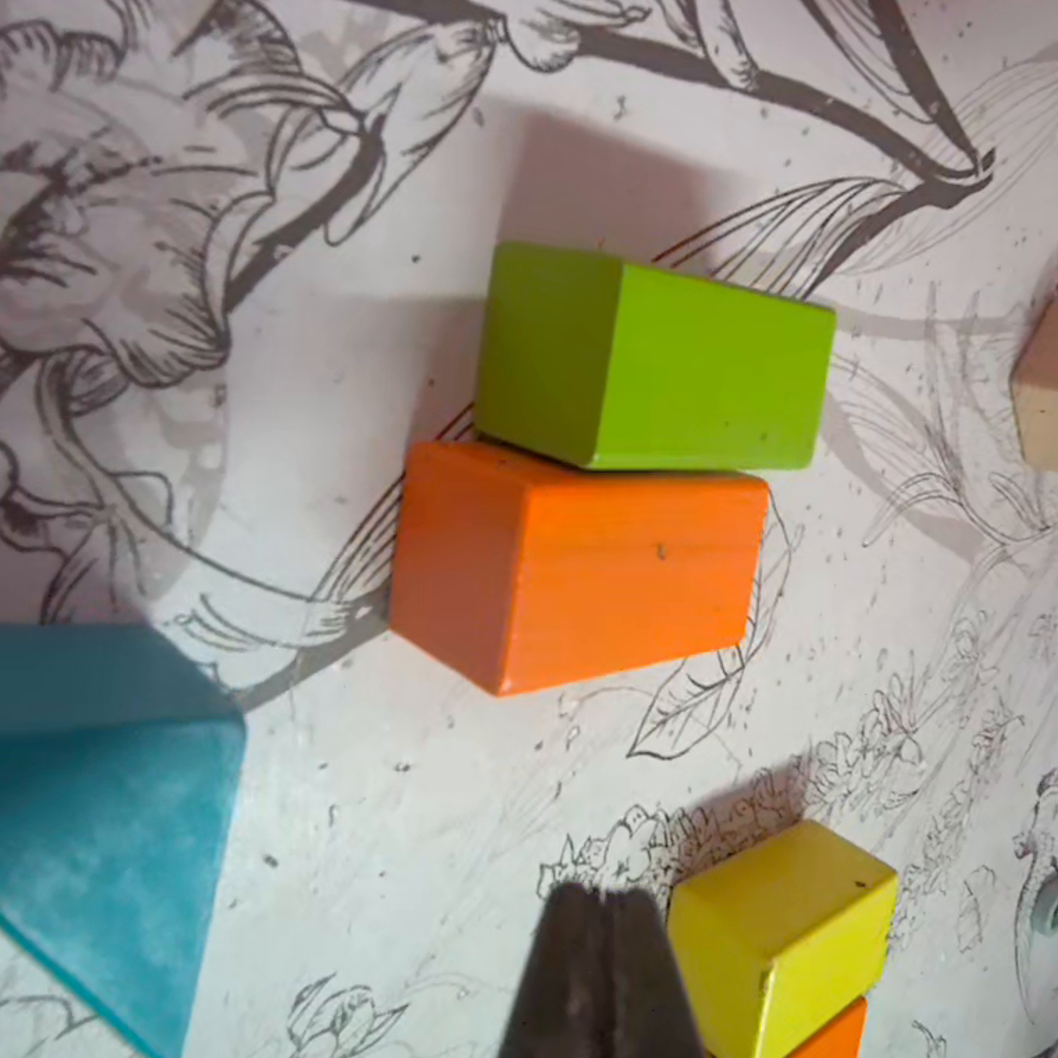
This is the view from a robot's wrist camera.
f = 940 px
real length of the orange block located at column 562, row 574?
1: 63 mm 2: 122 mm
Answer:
1: 63 mm
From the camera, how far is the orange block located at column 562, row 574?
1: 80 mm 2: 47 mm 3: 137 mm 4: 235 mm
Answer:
3: 137 mm
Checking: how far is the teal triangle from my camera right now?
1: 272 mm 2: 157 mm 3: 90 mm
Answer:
3: 90 mm
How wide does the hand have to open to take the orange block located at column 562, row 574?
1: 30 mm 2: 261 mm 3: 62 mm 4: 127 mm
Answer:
1: 30 mm
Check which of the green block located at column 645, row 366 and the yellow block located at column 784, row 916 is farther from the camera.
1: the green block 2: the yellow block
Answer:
2: the yellow block
